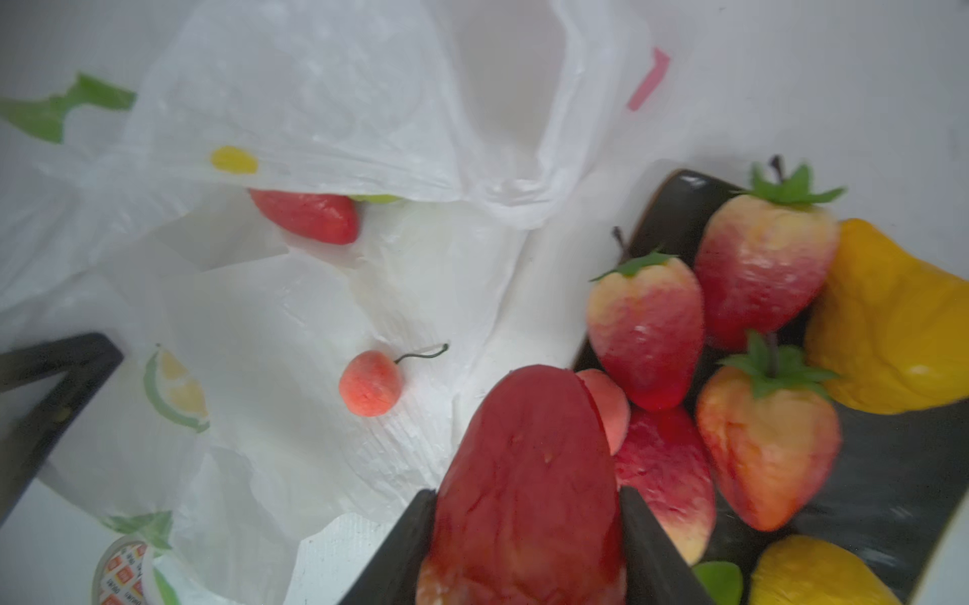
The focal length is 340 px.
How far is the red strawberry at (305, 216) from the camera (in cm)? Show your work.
True size ≈ 6.5 cm
Endpoints: (263, 214), (359, 220)
Size in the image = sqrt((359 - 263)^2 + (220 - 214)^2) = 96 px
Depth = focal length * true size / size in the image = 340 * 6.5 / 96 = 23.0 cm
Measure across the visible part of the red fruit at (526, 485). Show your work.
True size ≈ 4.2 cm
Endpoints: (441, 485), (615, 485)
Size in the image = 615 - 441 = 174 px
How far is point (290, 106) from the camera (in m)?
0.111
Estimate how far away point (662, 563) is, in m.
0.065
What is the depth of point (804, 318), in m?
0.178
